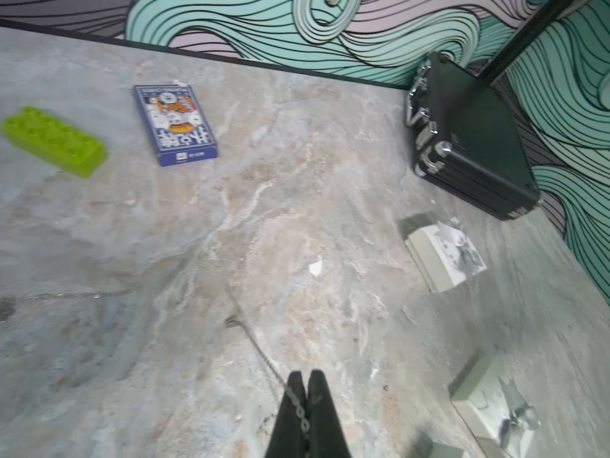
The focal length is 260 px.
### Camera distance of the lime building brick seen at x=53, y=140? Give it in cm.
The camera is 21.9 cm from the lime building brick seen at x=53, y=140.

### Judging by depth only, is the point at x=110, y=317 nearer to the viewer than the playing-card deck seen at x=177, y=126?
yep

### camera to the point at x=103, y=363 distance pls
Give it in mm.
It's roughly 182 mm from the lens.

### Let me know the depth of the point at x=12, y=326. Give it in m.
Roughly 0.174 m from the viewpoint.

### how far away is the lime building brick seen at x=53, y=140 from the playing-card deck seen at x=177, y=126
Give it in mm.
approx 100 mm

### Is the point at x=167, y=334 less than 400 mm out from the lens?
yep

